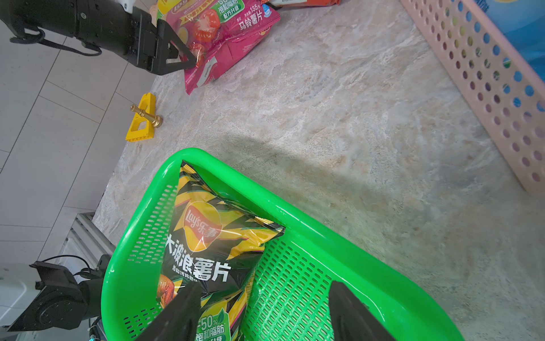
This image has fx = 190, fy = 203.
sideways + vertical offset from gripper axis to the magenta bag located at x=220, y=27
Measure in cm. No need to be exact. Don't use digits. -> Left nine centimetres, then up seventeen centimetres
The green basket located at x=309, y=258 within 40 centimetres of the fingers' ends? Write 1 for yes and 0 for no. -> 1
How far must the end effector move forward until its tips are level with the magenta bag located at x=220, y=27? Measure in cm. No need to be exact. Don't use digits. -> Thirty-seven centimetres
